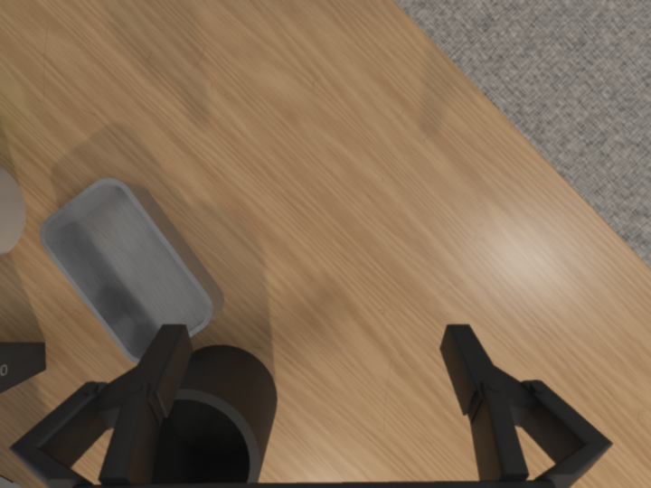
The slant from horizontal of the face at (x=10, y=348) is 90 deg.
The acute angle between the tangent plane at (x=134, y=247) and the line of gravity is 90 deg.
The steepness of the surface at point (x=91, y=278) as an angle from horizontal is 90 deg.
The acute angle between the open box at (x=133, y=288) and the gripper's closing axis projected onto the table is 54 deg.
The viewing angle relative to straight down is 3 deg.
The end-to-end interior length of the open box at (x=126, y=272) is 0.10 metres.
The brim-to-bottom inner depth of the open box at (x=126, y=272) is 0.02 metres.
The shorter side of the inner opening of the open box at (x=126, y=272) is 0.05 metres.
